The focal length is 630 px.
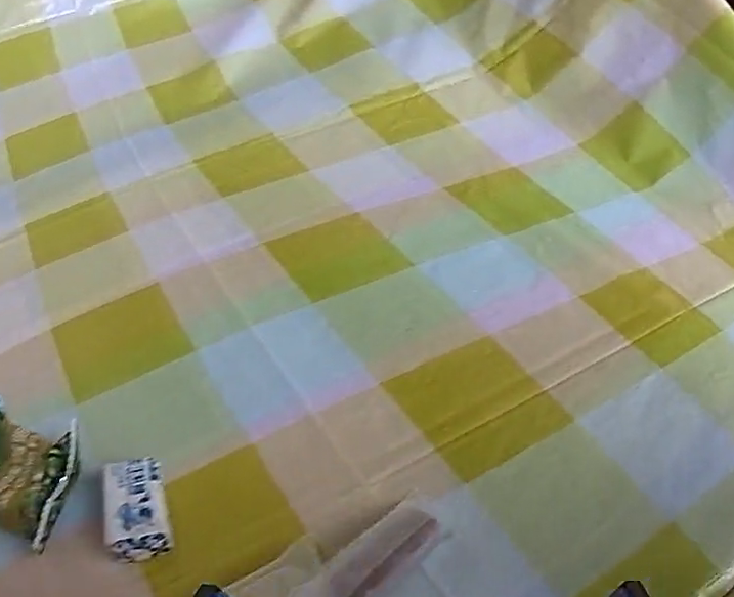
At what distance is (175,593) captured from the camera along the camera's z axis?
18.0cm

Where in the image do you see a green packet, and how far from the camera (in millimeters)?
(5, 481), 190 millimeters

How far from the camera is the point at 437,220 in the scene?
34.2cm

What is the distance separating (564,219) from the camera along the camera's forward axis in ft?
1.15

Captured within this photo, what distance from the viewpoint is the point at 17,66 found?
1.425ft

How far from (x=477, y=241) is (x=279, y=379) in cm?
13.5

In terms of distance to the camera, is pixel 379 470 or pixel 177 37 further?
pixel 177 37

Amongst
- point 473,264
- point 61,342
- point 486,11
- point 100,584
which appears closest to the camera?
point 100,584

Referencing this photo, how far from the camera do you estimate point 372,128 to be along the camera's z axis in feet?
1.36

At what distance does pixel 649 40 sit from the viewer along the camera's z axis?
39.5 centimetres

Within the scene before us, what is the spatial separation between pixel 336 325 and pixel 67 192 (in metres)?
0.22

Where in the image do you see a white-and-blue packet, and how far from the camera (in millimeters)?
(135, 509), 188 millimeters

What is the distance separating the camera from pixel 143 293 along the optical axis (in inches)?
11.50

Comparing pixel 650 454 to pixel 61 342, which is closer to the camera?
pixel 650 454

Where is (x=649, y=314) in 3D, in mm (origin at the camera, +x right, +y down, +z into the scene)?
(138, 4, 289)

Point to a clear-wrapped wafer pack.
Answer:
(379, 563)

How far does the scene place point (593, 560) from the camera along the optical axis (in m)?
0.19

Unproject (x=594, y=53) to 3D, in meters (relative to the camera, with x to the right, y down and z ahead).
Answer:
(0.157, -0.185, 0.415)

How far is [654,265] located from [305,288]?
18.7 cm

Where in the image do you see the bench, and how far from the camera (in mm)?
[317, 164], 385 mm
